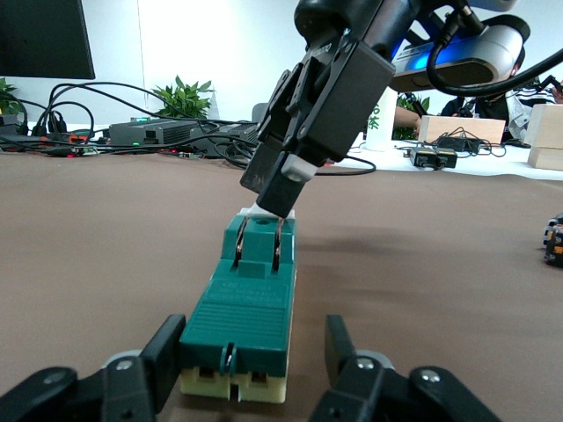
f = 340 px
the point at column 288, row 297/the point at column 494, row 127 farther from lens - the point at column 494, row 127
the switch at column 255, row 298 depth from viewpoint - 16.3 centimetres
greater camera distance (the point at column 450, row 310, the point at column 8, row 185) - the point at column 8, row 185
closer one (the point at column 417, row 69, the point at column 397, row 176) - the point at column 417, row 69
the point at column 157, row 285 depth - 23.0 centimetres
